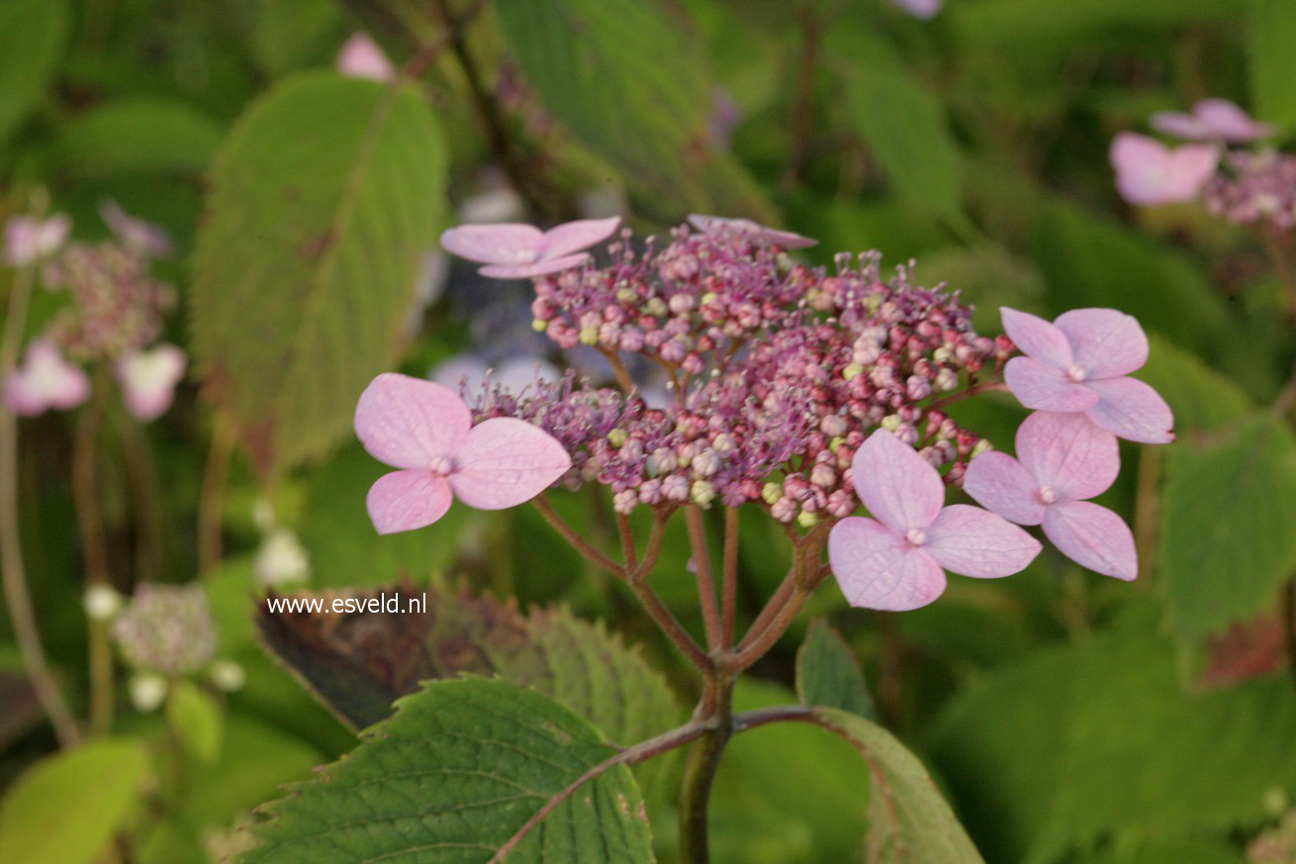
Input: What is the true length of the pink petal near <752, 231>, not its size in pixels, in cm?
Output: It measures roughly 1.8 cm.
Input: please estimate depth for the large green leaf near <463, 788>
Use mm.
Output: Roughly 214 mm from the viewpoint.
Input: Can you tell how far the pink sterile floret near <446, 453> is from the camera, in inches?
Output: It's about 8.4 in away.
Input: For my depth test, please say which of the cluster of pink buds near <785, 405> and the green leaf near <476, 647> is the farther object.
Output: The farther one is the green leaf.
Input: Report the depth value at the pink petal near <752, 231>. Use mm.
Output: 243 mm, roughly.
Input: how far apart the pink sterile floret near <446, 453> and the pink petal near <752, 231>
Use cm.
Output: The distance is about 5.7 cm.
